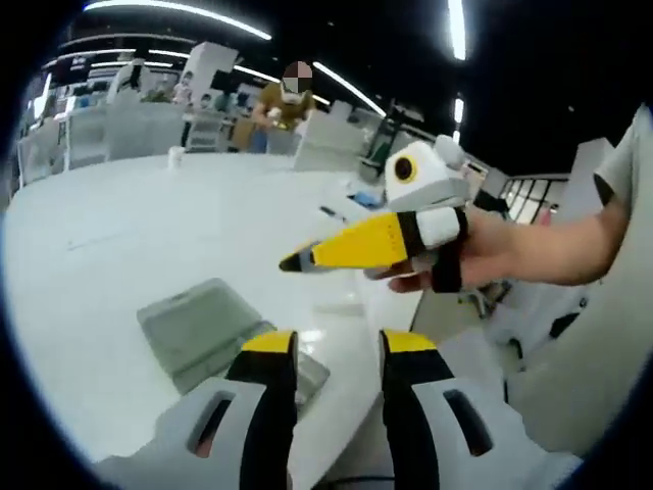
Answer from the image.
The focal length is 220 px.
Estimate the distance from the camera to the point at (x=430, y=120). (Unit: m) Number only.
4.722
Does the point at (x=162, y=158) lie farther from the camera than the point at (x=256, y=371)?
Yep
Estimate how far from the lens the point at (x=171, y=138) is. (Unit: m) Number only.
0.829
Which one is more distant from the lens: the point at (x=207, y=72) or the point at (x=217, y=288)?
point at (x=207, y=72)
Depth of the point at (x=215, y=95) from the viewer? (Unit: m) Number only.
2.871
